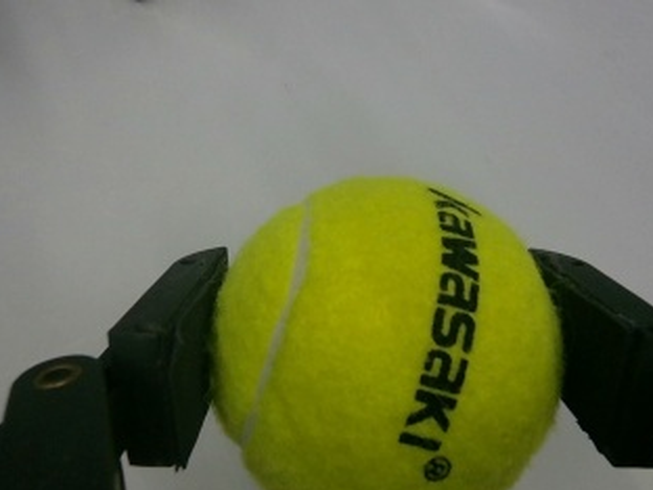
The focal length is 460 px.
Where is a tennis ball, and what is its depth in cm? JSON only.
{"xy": [386, 346], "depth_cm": 6.4}
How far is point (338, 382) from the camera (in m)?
0.065
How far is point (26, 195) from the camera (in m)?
0.165
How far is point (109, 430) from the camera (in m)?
0.055
